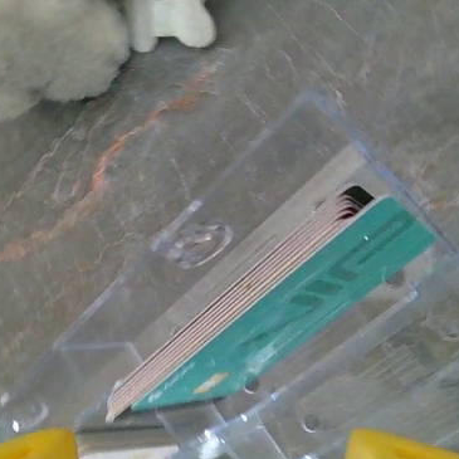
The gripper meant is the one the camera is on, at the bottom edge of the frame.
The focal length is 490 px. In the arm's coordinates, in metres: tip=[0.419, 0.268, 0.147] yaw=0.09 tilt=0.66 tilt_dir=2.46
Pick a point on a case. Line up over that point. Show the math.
Case: pixel (395, 399)
Where the gripper would land: (359, 350)
Error right in the image ≈ 0.014 m
Error up in the image ≈ -0.018 m
Image right, in the arm's axes = (cos(yaw), sin(yaw)) = (cos(0.09), sin(0.09)) = (0.996, 0.090)
Image up, in the arm's axes = (-sin(yaw), cos(yaw)) = (-0.090, 0.996)
Move = error right × image right + error up × image up = 0.014 × (0.996, 0.090) + (-0.018) × (-0.090, 0.996) = (0.016, -0.017) m
New position = tip + move = (0.419, 0.268) + (0.016, -0.017) = (0.435, 0.251) m
Length of the move = √(0.016² + (-0.017)²) = 0.023 m
Lined up to begin with (within 0.02 m)? 0.023 ≥ 0.02, so no
